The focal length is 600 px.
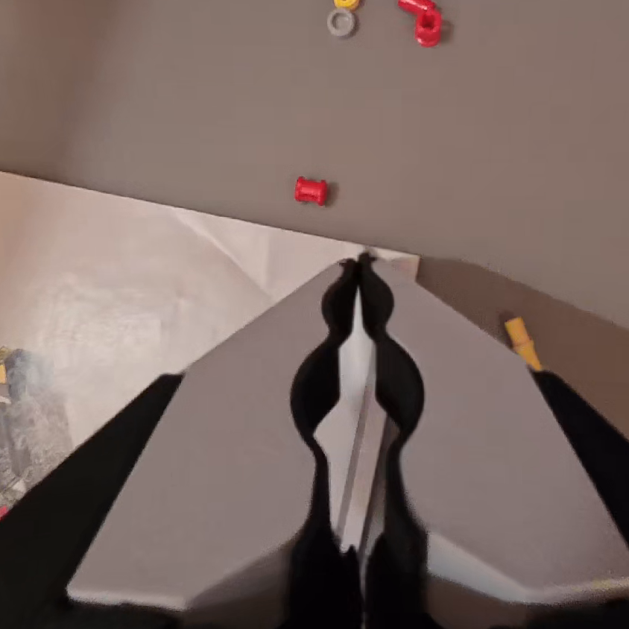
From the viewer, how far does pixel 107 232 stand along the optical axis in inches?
7.15

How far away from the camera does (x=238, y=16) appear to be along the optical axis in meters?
0.179

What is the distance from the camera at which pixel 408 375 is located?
99 millimetres

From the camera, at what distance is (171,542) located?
0.071 meters

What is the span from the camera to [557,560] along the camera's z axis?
6.5cm

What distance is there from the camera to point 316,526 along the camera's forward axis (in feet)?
0.240

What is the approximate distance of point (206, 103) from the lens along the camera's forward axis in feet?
0.590
